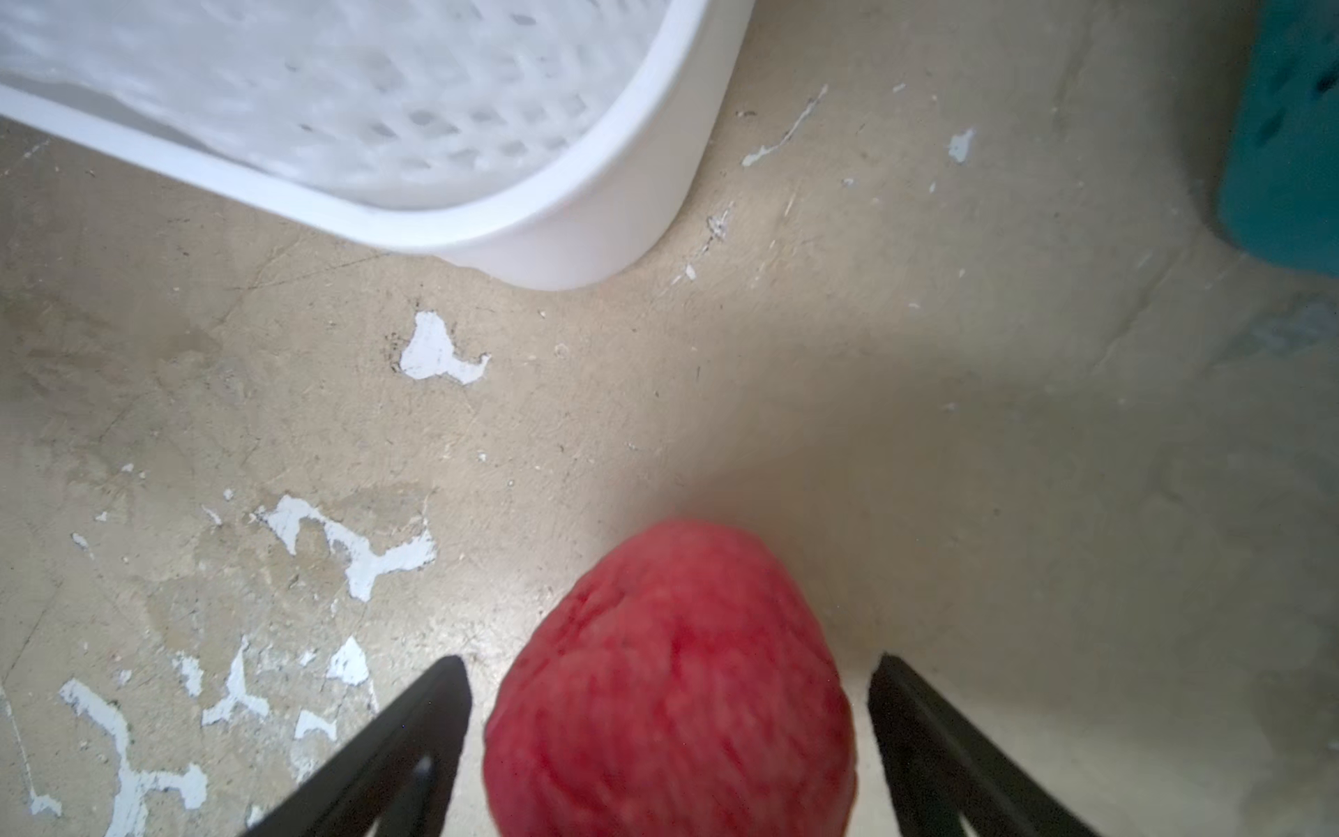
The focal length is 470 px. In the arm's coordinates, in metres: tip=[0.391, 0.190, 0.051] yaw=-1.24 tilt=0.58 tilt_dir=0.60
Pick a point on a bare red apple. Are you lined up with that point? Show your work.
Bare red apple: at (674, 710)
Spot straight below the gripper: (669, 685)
Gap right in the image ≈ 0.006 m
Gap up in the image ≈ 0.008 m (measured parallel to the ground, though from here the point appears below the landing spot)
Image right, in the arm's axes = (cos(yaw), sin(yaw)) = (cos(-1.24), sin(-1.24)) = (0.325, -0.946)
Image up, in the arm's axes = (-sin(yaw), cos(yaw)) = (0.946, 0.325)
Move = gap right * image right + gap up * image up = 0.006 * (0.325, -0.946) + 0.008 * (0.946, 0.325) = (0.010, -0.003) m
New position = tip + move = (0.391, 0.190) + (0.010, -0.003) = (0.401, 0.187) m
Distance to move = sqrt(0.010^2 + (-0.003)^2) = 0.010 m
Lined up (within 0.02 m)? 0.010 < 0.02, so yes
